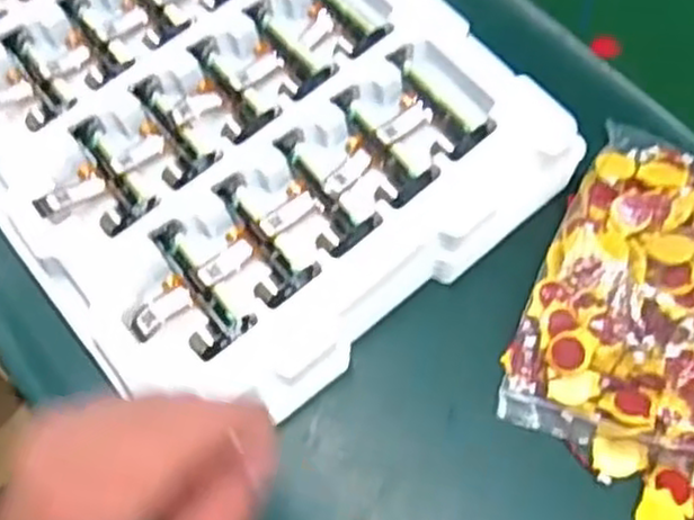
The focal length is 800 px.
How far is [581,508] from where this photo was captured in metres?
0.377

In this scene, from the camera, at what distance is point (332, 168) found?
409 millimetres

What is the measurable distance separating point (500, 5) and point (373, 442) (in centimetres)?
26.3

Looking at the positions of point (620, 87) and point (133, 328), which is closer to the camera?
point (133, 328)

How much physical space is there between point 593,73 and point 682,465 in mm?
217

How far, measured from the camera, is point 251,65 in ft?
1.390

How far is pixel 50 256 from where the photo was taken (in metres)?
0.379

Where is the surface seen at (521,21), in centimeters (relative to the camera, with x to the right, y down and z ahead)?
(10.3, -14.2, 46.9)

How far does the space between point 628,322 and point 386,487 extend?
5.29 inches

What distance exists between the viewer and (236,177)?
39.4 cm

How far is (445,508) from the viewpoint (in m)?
0.381

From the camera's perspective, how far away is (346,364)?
400mm

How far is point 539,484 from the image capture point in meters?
0.380

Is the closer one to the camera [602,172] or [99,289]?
[99,289]

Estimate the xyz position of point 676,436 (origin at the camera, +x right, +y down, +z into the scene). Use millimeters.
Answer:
(148, 78, 376)

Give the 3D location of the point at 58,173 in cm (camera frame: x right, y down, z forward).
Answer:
(-14.6, -4.4, 39.9)

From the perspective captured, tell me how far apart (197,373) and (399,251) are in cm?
10.7

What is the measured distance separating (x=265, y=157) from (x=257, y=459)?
16.9cm

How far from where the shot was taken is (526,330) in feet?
1.296

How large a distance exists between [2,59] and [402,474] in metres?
0.302
